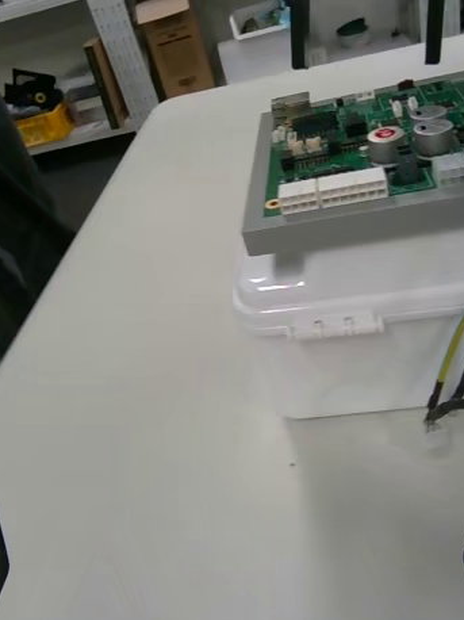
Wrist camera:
Weighing the spot at (x=254, y=456) against the spot at (x=195, y=272) for camera distance, the nearer is the spot at (x=254, y=456).
The estimated depth of the spot at (x=209, y=18) from the camera is 2.56 m.
From the viewpoint of this photo, the spot at (x=196, y=76) is 2.53 m away.
The range from the camera to the spot at (x=351, y=16) is 2.58 m.
The spot at (x=196, y=76) and the spot at (x=209, y=18) sit about 0.33 m from each other.
Of the spot at (x=80, y=183) and the spot at (x=422, y=615), the lower depth value goes to the spot at (x=422, y=615).
